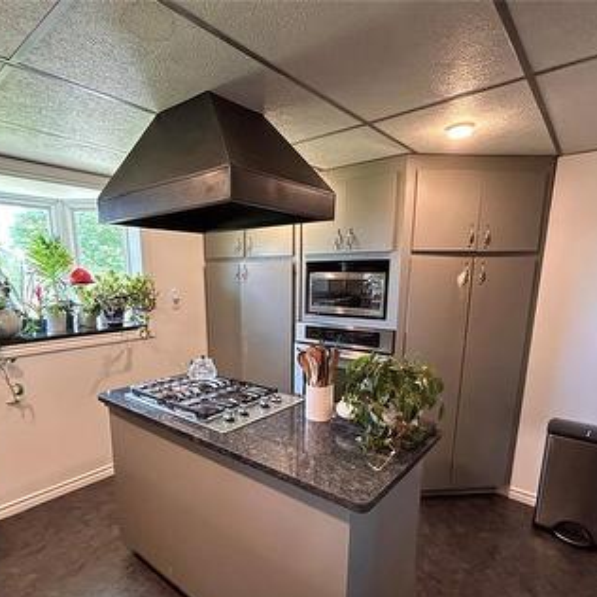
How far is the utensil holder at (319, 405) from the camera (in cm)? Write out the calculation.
Edge pixels: (319, 385), (319, 422)
Actual span ≈ 15.5 cm
Span in the image = 422 − 385 = 37 px
Focal length ≈ 390 px
Distance = focal length × actual span / span in the image = 390 × 15.5 / 37 = 163.4 cm
